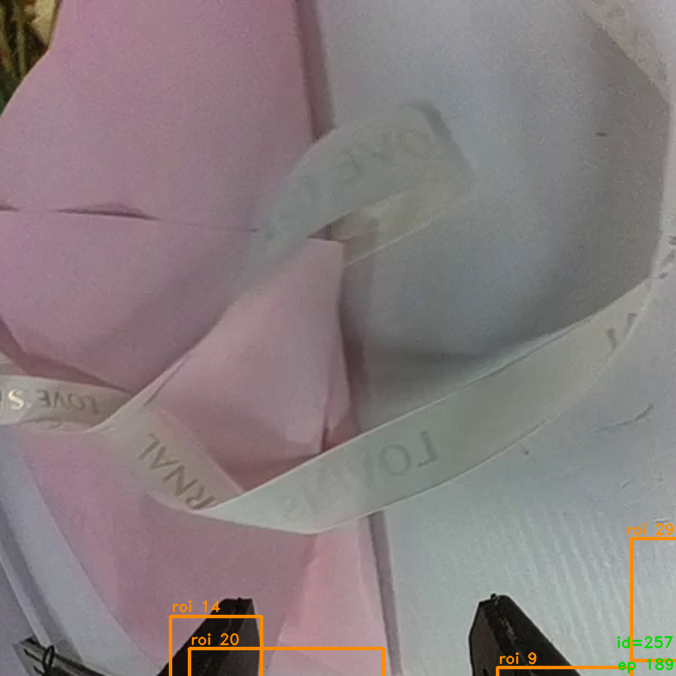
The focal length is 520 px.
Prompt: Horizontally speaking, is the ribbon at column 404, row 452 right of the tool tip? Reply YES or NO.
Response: YES.

